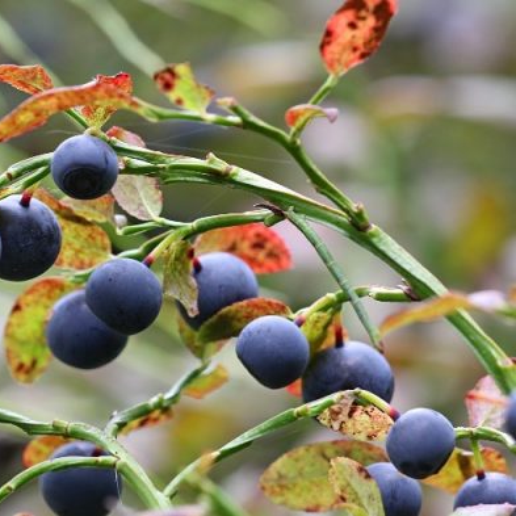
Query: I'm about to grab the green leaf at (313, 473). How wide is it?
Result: 0.7 cm
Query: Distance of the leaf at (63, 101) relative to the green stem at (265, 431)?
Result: 3.9 cm
